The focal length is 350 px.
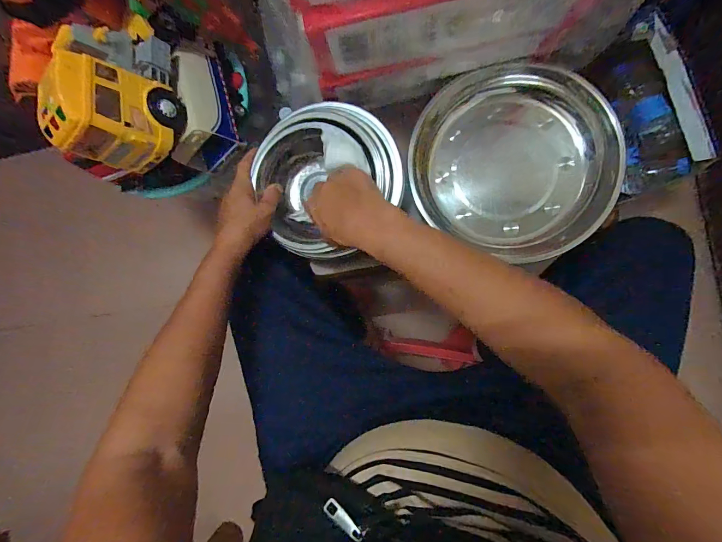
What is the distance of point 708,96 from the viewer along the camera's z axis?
634 millimetres

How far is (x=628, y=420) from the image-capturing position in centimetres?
21.9

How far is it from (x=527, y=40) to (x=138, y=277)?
993 millimetres

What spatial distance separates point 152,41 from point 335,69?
284mm

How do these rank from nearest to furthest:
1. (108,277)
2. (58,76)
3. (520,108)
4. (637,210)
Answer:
(58,76)
(520,108)
(637,210)
(108,277)

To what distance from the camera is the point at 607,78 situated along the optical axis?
2.430 feet

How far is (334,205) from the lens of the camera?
0.368m

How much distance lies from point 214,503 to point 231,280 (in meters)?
0.348

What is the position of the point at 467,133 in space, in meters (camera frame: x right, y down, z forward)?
(0.155, -0.201, 0.514)

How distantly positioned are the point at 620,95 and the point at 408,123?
0.535 metres

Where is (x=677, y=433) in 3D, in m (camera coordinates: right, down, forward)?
(0.181, 0.093, 0.202)

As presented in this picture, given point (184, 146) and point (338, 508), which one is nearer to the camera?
point (338, 508)

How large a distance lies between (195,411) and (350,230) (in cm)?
22.4

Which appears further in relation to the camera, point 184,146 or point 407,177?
point 184,146

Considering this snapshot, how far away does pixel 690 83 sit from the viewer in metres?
0.652

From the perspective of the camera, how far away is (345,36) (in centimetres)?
38.3

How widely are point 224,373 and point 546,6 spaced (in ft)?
2.236

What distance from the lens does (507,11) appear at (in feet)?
1.302

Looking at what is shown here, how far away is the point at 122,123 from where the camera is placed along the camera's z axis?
455mm

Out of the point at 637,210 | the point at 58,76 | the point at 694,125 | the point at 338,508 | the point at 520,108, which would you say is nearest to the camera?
the point at 338,508

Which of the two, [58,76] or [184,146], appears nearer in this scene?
[58,76]

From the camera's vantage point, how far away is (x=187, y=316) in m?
0.352

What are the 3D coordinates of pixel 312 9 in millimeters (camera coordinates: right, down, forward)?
(-49, -261, 354)
